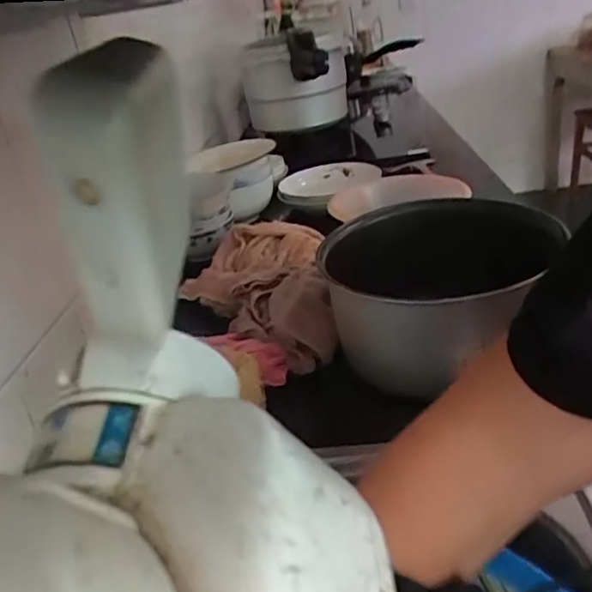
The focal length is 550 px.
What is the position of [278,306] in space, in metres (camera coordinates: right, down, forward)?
(-0.017, 0.011, 0.542)

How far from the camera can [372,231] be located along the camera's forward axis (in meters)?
0.548

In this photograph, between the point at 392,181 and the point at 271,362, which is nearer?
the point at 271,362

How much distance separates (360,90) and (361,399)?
1.505 metres

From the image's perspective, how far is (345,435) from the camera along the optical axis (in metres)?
0.608

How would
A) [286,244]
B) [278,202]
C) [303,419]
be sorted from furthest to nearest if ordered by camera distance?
[278,202] > [286,244] > [303,419]

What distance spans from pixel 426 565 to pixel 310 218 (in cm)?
74.1

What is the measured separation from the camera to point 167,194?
0.766 metres

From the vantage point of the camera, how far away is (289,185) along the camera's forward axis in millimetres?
950

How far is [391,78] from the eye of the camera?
7.020 ft

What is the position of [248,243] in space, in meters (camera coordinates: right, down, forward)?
(-0.061, -0.067, 0.704)

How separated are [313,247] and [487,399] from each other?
45.6 cm

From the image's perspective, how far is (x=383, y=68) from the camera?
2046 millimetres

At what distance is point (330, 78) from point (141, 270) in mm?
518

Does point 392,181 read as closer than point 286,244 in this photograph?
No

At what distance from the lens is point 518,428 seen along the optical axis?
25.9cm

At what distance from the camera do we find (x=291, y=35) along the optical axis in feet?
3.400

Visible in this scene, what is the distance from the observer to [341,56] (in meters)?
1.083

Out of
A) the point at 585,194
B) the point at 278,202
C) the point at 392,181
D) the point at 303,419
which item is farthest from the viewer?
the point at 585,194

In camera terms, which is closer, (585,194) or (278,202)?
(278,202)

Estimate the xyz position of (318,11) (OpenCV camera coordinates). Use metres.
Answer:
(0.079, -0.993, 1.930)

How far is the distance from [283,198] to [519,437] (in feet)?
2.321

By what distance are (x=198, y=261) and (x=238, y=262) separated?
4.66 inches
